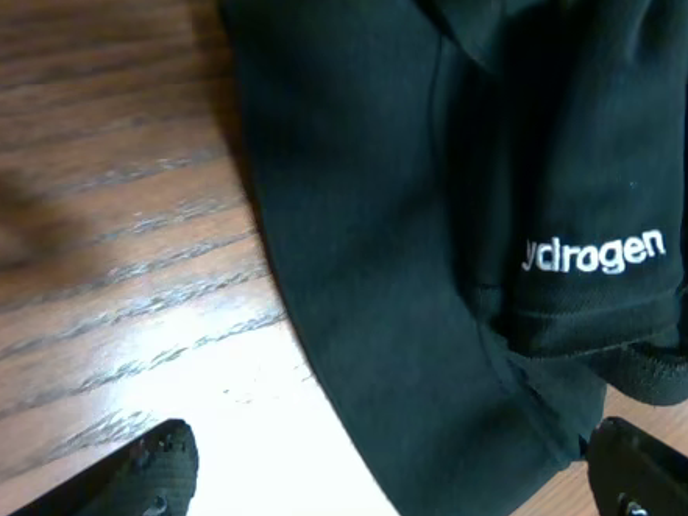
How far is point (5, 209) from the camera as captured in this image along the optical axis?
0.382 feet

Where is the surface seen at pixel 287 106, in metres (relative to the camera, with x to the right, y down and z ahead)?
(-0.014, -0.040, 0.136)

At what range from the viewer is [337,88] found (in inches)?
5.54

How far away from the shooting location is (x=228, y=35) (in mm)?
129

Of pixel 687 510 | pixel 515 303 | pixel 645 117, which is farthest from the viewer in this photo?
pixel 515 303

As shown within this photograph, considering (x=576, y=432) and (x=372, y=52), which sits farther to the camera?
(x=576, y=432)

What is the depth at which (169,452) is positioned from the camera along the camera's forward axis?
0.086 m

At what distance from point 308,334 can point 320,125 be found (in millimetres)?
61

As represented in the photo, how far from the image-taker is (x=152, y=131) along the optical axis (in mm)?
126

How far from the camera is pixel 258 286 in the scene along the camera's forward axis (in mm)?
146

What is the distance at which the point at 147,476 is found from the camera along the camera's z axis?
0.079 metres

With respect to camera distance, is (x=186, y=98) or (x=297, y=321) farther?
(x=297, y=321)

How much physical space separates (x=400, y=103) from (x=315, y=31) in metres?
0.032

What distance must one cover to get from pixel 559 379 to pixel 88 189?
0.167 meters

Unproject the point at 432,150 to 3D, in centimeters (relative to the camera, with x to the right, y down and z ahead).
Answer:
(2.8, -3.4, 15.9)

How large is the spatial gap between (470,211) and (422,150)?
0.080ft

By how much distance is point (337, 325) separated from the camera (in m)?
0.158

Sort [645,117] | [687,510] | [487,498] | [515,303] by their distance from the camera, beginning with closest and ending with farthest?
[687,510] < [645,117] < [515,303] < [487,498]

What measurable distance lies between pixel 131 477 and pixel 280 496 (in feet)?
0.328

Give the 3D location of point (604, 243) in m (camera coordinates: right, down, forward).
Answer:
(0.070, -0.004, 0.129)

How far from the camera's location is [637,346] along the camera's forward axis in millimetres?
144

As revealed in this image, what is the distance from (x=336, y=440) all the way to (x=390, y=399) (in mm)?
23

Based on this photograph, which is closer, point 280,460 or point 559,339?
point 559,339
